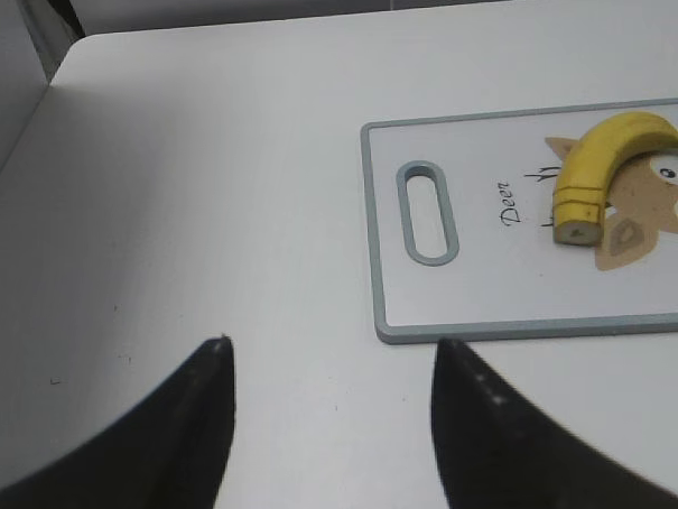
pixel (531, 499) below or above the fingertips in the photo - below
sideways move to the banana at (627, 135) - right 230 mm
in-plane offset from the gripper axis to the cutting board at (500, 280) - right 123 mm, down 98 mm
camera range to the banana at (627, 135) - 429 mm
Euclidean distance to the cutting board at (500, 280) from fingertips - 301 mm
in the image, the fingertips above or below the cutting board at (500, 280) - below
